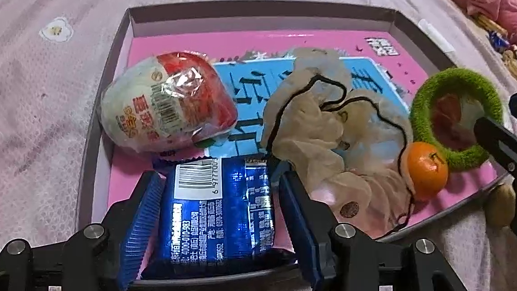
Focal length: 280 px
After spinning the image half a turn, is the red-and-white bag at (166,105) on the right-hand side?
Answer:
yes
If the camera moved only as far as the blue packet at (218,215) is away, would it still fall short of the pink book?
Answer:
yes
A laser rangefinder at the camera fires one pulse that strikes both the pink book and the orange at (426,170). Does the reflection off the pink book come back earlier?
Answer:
no
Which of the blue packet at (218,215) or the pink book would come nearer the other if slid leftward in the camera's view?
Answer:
the pink book
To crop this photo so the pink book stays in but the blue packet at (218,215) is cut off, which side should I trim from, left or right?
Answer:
left
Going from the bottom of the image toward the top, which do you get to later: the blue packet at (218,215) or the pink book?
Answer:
the pink book
